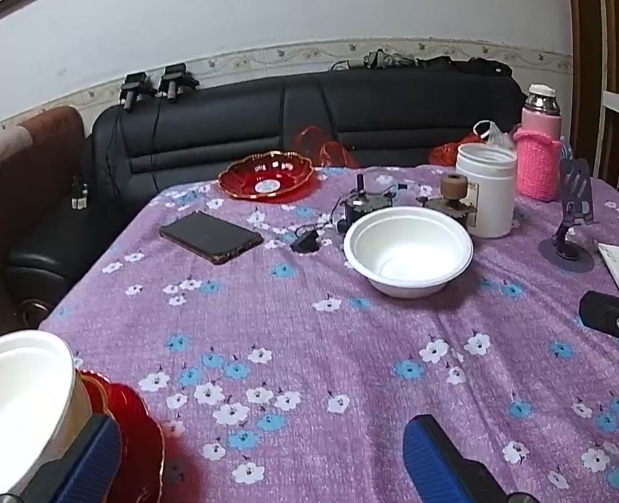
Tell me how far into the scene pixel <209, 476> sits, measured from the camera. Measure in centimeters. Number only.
24.8
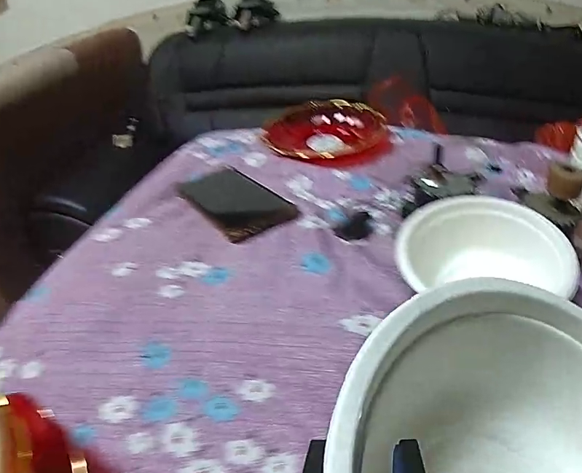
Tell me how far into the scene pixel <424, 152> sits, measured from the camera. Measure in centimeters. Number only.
55.6
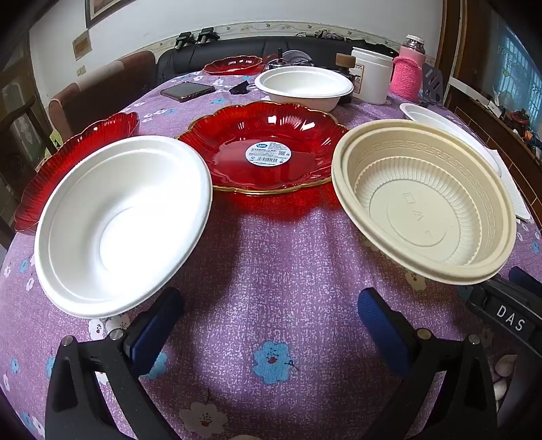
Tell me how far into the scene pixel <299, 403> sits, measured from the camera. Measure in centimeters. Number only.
7.6
